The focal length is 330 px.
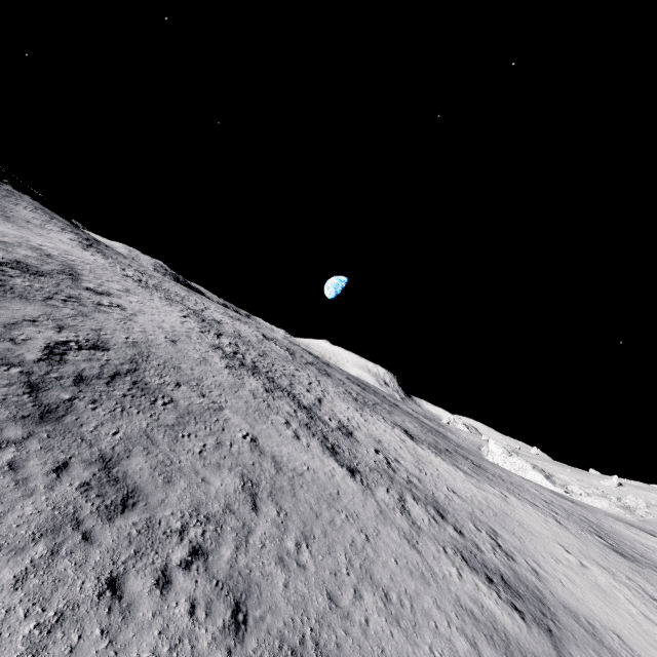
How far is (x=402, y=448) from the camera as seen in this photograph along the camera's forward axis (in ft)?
98.1

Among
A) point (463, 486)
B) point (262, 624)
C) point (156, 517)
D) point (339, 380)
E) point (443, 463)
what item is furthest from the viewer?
point (339, 380)

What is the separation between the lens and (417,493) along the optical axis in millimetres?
20375

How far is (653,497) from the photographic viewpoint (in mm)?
73438

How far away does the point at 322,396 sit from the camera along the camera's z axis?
34.1 metres

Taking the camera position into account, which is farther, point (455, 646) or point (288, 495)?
point (288, 495)

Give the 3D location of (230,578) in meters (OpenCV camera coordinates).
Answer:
(-2.51, 6.41, 8.42)

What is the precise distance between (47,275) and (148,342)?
34.9 ft

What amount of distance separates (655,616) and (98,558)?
1122 inches

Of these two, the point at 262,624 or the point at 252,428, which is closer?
the point at 262,624

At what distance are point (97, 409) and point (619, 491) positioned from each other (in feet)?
340

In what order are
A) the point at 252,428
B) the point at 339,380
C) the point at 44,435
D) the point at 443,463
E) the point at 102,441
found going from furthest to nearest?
the point at 339,380 → the point at 443,463 → the point at 252,428 → the point at 102,441 → the point at 44,435

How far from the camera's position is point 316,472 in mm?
16312

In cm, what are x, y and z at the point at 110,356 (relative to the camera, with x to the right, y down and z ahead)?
(-1096, 142, 1650)

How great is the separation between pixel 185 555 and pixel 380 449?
19379mm

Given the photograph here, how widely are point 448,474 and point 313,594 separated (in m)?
22.3

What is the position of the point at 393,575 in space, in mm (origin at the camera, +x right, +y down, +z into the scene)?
(2347, 8890, 11828)

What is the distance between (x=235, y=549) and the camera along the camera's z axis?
30.7 ft

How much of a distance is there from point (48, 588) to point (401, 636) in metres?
9.01

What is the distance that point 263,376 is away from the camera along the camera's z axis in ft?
95.5

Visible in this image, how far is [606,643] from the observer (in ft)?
46.5

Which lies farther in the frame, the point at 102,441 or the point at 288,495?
the point at 288,495

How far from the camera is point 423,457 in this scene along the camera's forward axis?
3023cm
